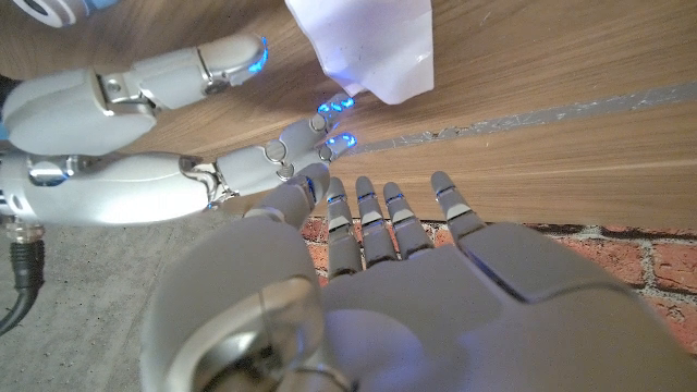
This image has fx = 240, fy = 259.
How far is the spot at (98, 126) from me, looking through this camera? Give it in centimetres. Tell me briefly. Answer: Approximately 10.9 cm.
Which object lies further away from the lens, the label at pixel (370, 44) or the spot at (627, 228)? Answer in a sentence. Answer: The spot at (627, 228) is the farther one.
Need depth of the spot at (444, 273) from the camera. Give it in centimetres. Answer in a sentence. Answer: That's 6.5 cm.
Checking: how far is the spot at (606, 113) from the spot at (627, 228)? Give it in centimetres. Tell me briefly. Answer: Around 27.2 cm.
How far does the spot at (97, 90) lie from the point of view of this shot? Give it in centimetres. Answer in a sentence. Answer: That's 10.1 cm.
